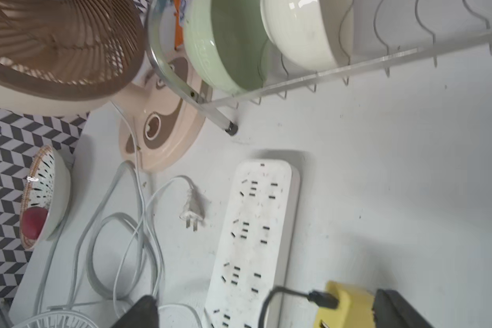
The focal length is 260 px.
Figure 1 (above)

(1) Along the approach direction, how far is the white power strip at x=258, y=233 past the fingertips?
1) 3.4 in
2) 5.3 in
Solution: 2
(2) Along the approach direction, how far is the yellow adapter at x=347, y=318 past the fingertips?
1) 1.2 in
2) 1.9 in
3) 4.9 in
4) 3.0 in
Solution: 2
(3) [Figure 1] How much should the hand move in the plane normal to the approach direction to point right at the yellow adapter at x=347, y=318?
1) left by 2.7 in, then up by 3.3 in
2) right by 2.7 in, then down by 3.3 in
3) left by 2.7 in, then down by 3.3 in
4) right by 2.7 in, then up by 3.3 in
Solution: 2
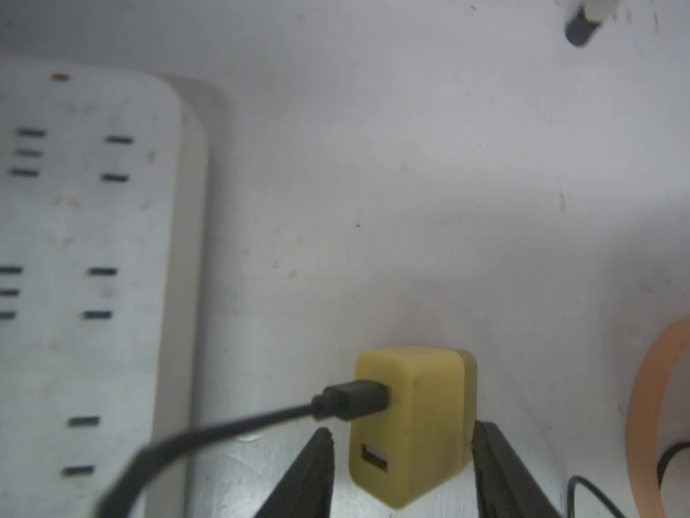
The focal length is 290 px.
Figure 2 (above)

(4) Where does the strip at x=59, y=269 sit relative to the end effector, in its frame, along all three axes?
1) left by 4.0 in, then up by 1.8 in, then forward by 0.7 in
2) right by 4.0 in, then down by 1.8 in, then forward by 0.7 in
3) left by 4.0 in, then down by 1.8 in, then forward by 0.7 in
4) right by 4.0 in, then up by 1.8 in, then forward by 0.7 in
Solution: 1
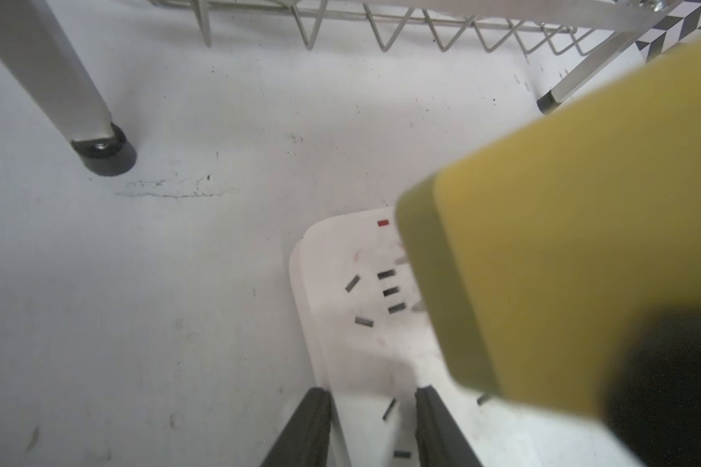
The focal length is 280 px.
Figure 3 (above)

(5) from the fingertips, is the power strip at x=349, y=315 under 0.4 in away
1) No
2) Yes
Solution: 1
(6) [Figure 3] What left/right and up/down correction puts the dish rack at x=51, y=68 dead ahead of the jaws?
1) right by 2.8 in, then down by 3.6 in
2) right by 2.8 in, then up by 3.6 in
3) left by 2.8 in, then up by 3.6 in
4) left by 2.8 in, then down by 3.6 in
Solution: 3
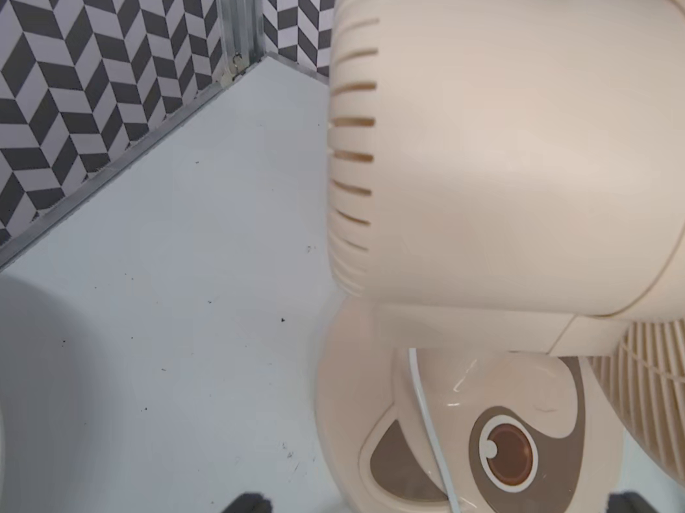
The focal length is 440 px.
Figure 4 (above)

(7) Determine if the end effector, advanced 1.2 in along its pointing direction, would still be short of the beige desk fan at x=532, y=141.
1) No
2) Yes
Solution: 2
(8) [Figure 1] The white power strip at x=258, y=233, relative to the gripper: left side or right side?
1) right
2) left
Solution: 1
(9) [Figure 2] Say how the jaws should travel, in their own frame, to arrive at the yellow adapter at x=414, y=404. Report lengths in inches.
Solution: Right by 0.4 in, then up by 0.3 in, then forward by 0.1 in
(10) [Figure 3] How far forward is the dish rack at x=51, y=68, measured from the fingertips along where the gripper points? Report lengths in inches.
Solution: 0.5 in
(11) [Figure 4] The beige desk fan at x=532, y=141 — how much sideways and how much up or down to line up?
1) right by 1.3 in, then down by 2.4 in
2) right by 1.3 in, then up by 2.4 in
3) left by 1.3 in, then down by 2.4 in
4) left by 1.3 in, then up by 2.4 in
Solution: 2
